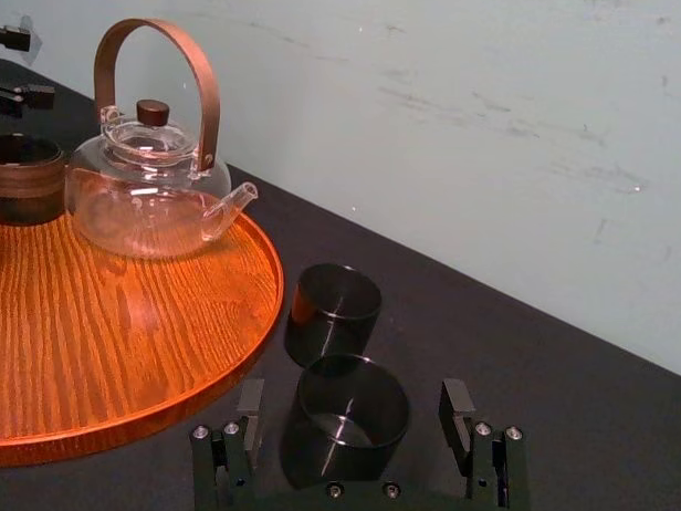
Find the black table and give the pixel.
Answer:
(557, 410)

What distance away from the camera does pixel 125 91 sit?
66.4cm

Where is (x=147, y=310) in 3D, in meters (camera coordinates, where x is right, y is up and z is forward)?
(-0.149, -0.042, 0.334)

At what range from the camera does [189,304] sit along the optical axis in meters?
0.350

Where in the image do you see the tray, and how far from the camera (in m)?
[116,334], 0.307 m

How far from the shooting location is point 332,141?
0.537m

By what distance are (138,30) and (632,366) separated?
0.743 metres

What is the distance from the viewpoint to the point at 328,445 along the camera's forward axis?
0.715ft

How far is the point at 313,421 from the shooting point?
222mm

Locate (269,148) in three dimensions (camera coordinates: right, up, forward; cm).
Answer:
(-9.5, 14.2, 58.2)

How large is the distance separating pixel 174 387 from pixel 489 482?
0.698 ft

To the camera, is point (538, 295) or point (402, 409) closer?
point (402, 409)

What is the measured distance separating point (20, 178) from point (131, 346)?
7.20 inches

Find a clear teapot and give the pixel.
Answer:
(149, 194)

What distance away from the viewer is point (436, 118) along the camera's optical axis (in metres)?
0.473

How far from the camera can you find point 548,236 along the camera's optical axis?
1.521 ft

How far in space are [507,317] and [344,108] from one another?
299mm

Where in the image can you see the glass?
(342, 448)

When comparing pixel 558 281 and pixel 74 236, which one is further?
pixel 558 281

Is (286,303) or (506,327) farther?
(506,327)

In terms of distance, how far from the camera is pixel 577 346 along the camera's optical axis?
1.439 ft
